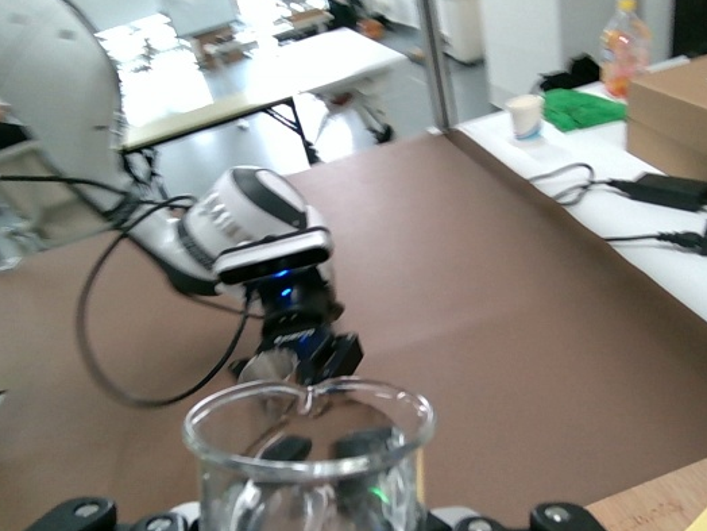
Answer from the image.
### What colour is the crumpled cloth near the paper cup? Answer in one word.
Green

### Length of the straight line joining the point at (378, 456) and the tumbler seen at (309, 496)? Tell me briefly.
About 1.7 cm.

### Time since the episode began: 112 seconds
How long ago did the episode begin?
The episode began 112 seconds ago.

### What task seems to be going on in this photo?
Handling a glass beaker

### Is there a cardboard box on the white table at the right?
Yes, there is

